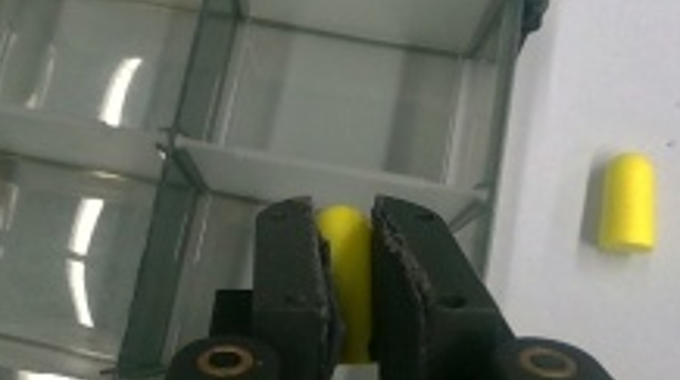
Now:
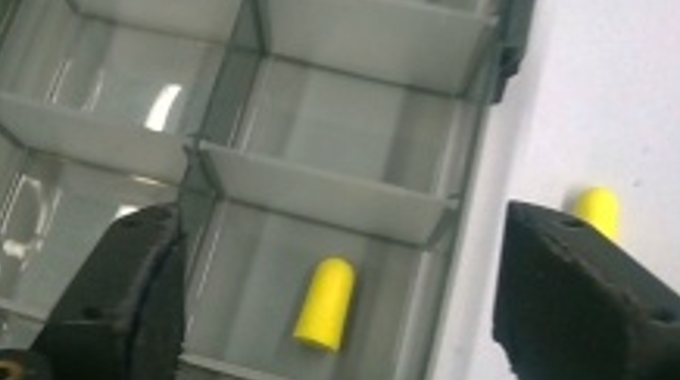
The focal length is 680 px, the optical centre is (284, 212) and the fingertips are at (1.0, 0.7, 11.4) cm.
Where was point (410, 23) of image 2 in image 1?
out of view
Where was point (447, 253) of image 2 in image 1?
[480, 241]
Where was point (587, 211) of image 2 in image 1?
[619, 179]
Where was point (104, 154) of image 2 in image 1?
[62, 152]
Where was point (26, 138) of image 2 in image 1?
out of view
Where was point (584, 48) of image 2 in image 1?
out of view
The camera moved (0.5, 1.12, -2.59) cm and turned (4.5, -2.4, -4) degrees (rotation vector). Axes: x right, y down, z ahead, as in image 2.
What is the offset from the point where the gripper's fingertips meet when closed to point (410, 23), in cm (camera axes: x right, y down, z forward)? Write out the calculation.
Match in image 1: out of view, so can't triangulate
Depth by eye ≈ 17.6 cm
Right of the camera = (x - centre x) · depth / focal length = (410 - 284) · 17.6 / 680 = 3.3 cm
Down from the camera = (y - centre y) · depth / focal length = (23 - 212) · 17.6 / 680 = -4.9 cm
From the fingertips = (right, down, depth) - fingertips = (3.3, -4.9, 17.6) - (1.0, 0.7, 11.4) = (2.3, -5.6, 6.2) cm
If I closed now, would that point be between the fingertips? no
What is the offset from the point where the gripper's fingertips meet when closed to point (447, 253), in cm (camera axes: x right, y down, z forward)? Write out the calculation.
Match in image 1: (480, 241)
Lens distortion: small
Without the rotation = (480, 241) rotated by (-4.5, 2.4, 4) degrees = (508, 310)
Parallax in x = 508 - 447 = 61 px
Pixels from centre = 508 - 284 = 224 px
Depth = (focal length · move right - pixels from centre · move ahead) / parallax = (680 · 0.5 - 224 · (-2.59)) / 61 = (340 - (-580.16)) / 61 = 920.16 / 61 = 15.1 cm
Right of the camera = (x - centre x) · depth / focal length = (447 - 284) · 15.1 / 680 = 3.6 cm
Down from the camera = (y - centre y) · depth / focal length = (253 - 212) · 15.1 / 680 = 0.9 cm
From the fingertips = (right, down, depth) - fingertips = (3.6, 0.9, 15.1) - (1.0, 0.7, 11.4) = (2.6, 0.2, 3.7) cm
If I closed now, would that point be between the fingertips? no
